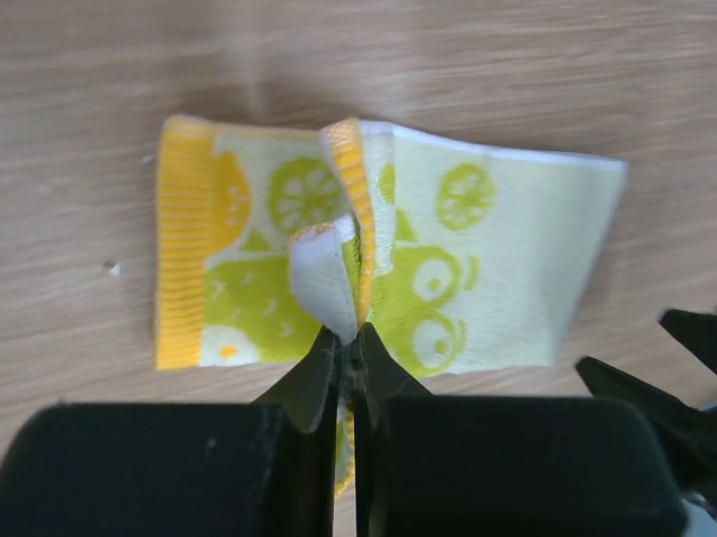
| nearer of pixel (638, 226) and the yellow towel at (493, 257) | yellow towel at (493, 257) |
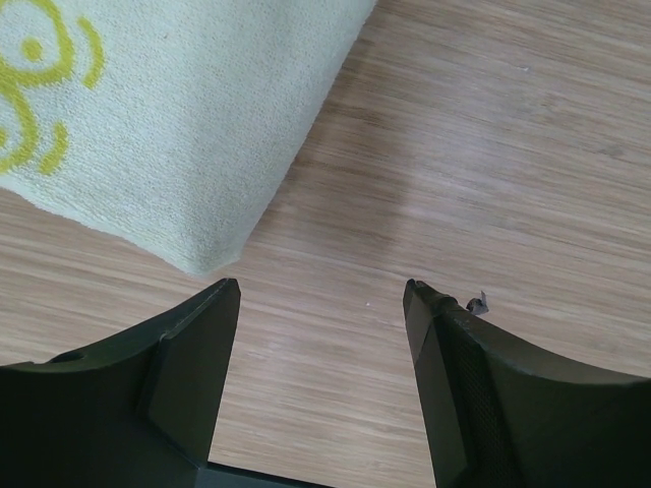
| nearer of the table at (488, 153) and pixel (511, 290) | table at (488, 153) |
